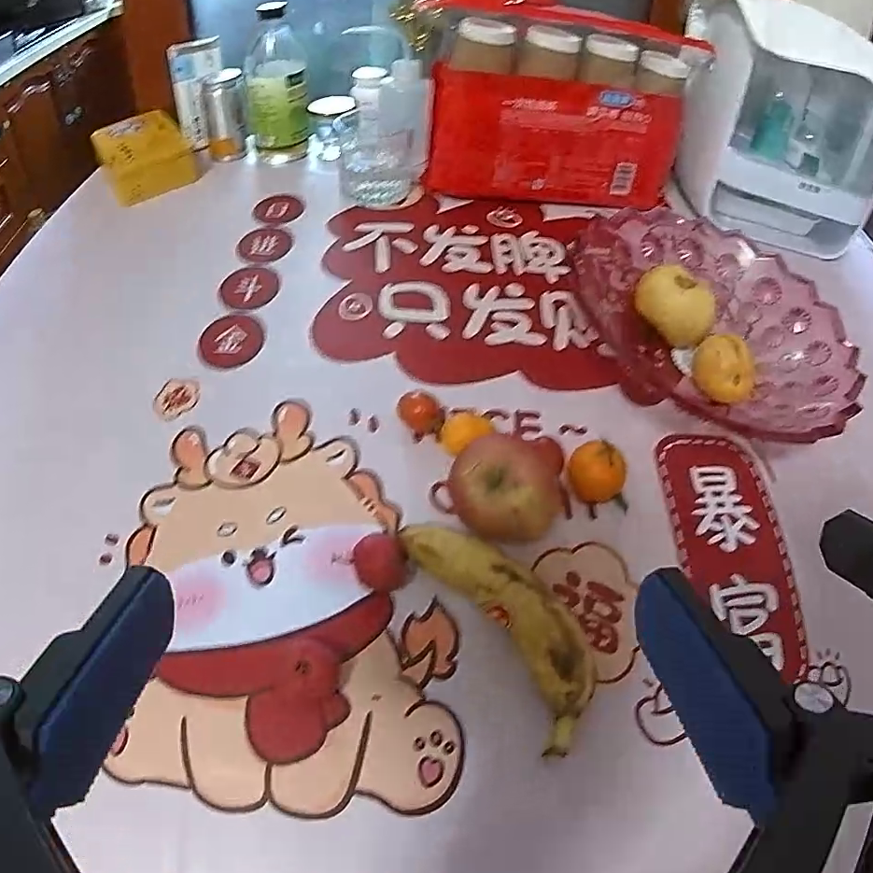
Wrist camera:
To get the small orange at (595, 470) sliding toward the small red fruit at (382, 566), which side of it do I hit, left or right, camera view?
right

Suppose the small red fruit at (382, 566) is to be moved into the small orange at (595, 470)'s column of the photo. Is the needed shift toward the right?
yes

